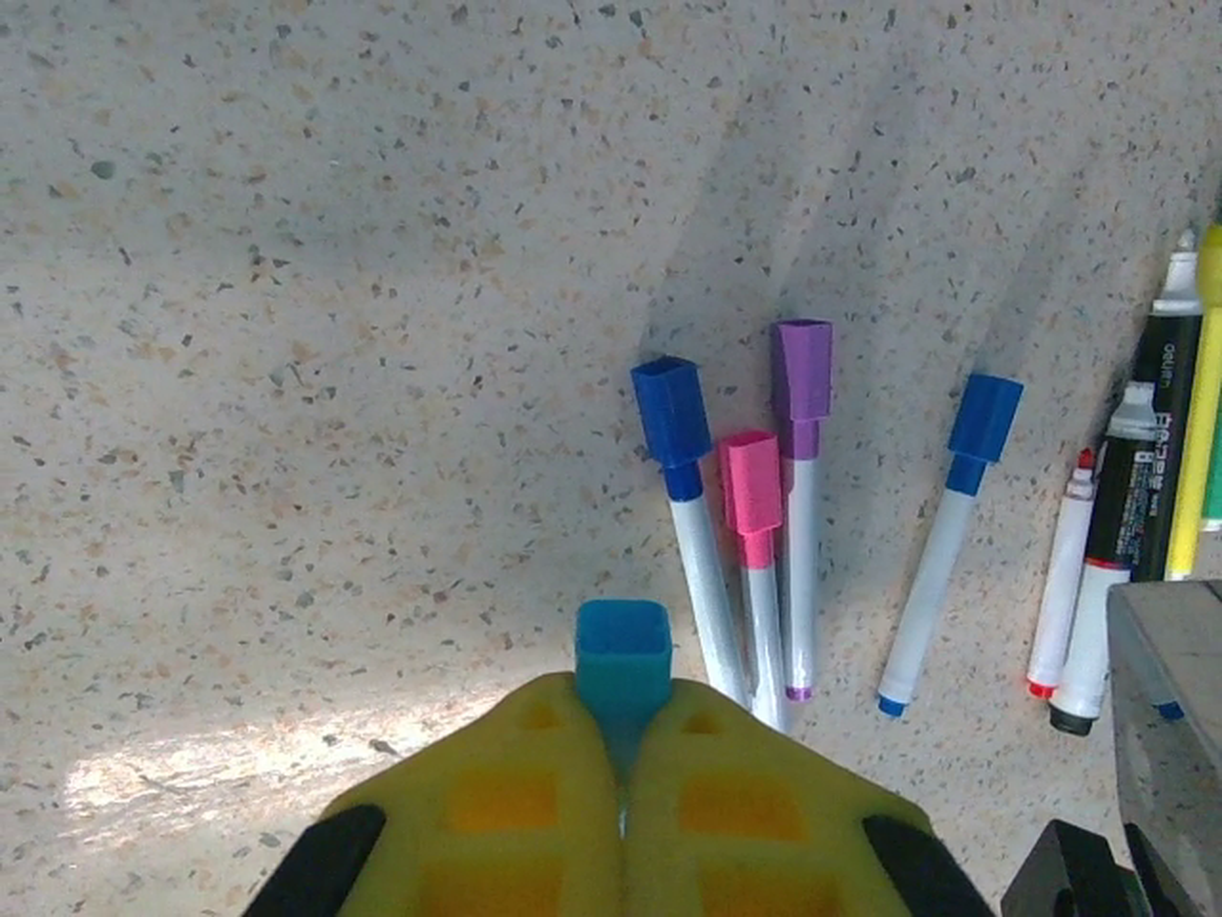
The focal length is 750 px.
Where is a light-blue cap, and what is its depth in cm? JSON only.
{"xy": [621, 654], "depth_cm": 8.4}
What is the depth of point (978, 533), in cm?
23.7
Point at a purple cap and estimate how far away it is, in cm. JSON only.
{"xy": [802, 362], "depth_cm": 18.1}
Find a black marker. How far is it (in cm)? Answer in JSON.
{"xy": [1156, 438], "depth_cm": 24.3}
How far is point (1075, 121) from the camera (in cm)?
21.5
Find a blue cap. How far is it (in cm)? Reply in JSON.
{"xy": [669, 405], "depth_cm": 16.9}
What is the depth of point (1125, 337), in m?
0.244
